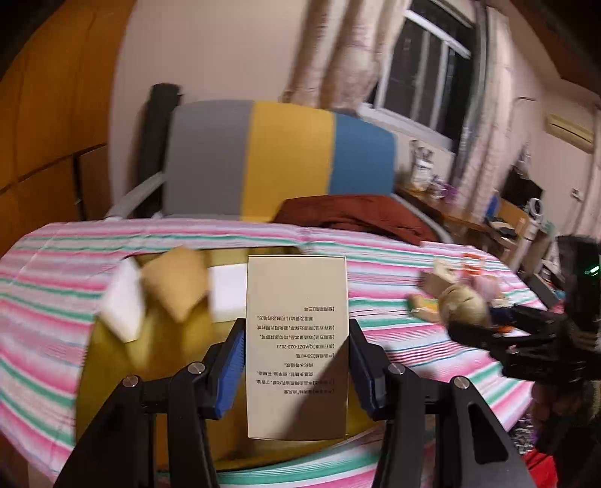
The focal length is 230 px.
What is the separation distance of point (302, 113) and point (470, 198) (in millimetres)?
1455

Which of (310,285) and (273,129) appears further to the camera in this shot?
(273,129)

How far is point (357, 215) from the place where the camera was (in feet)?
1.964

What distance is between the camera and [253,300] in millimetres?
106

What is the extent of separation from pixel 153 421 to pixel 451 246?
853 millimetres

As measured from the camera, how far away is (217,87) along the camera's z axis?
2.986 feet

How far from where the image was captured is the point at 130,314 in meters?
0.215

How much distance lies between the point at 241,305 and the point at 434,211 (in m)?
1.155

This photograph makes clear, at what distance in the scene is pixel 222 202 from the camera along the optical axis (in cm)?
96.5

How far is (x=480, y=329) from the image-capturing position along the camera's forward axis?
15.2 centimetres

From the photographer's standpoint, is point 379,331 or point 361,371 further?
point 379,331

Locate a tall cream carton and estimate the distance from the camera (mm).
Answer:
(297, 338), 100 mm

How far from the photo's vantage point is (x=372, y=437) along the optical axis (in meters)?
0.172

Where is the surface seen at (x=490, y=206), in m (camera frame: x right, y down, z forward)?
(1.703, -0.490, 1.451)

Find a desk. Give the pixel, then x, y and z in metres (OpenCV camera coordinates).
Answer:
(466, 217), at (1.037, -0.268, 1.106)

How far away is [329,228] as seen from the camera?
58.6cm

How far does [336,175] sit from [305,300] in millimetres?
1017

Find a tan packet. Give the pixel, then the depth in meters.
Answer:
(177, 282), 0.231 meters

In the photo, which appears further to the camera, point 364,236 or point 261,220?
point 261,220

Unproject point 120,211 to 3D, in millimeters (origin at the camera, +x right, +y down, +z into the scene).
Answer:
(-527, -152, 534)

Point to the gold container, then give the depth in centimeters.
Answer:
(113, 360), 17.9 centimeters

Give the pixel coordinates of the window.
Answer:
(425, 75)
